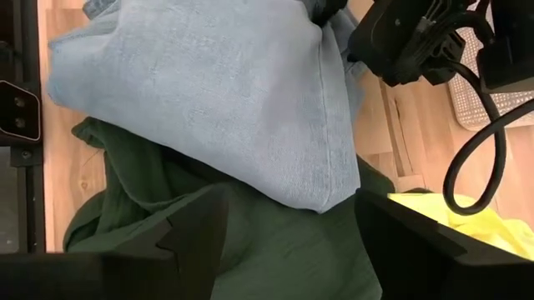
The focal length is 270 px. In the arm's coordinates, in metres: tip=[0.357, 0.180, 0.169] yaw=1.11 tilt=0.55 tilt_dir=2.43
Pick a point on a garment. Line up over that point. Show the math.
Garment: pixel (218, 75)
Spot straight below the gripper: (254, 197)
Gap right in the image ≈ -0.035 m
Gap up in the image ≈ 0.074 m
Image right, in the arm's axes = (cos(yaw), sin(yaw)) = (cos(1.11), sin(1.11)) = (0.445, 0.896)
Image up, in the arm's axes = (-sin(yaw), cos(yaw)) = (-0.896, 0.445)
Move = gap right × image right + gap up × image up = -0.035 × (0.445, 0.896) + 0.074 × (-0.896, 0.445) = (-0.082, 0.002) m
Goal = tip + move = (0.357, 0.180) + (-0.082, 0.002) = (0.275, 0.182) m
Distance to move = √((-0.082)² + 0.002²) = 0.082 m
Lined up to begin with (within 0.02 m)? 0.082 ≥ 0.02, so no
